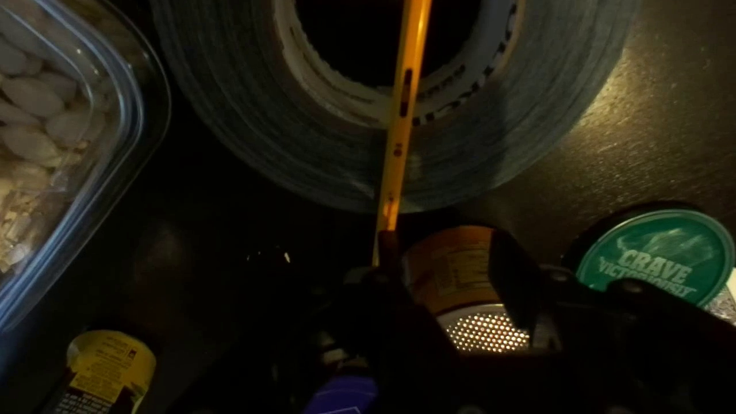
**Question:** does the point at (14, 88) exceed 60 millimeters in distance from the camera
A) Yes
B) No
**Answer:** A

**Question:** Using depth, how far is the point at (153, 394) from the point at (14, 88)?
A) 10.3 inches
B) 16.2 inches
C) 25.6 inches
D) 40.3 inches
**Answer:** A

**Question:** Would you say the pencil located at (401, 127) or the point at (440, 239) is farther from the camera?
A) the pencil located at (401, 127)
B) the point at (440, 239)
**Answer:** B

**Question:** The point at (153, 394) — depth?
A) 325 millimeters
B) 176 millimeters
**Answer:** A

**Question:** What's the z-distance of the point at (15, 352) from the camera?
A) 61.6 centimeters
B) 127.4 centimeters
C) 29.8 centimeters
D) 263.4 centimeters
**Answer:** C

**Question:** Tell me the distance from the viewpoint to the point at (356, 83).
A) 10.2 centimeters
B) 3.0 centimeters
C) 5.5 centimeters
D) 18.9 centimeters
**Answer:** D

